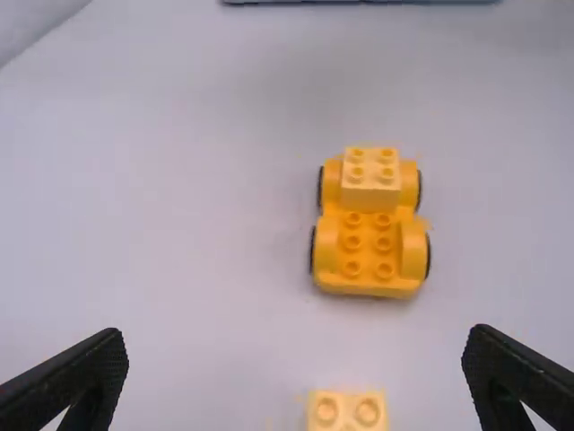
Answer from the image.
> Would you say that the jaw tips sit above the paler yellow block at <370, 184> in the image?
no
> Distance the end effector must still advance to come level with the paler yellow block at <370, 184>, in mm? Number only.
107
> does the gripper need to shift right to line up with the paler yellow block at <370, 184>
yes
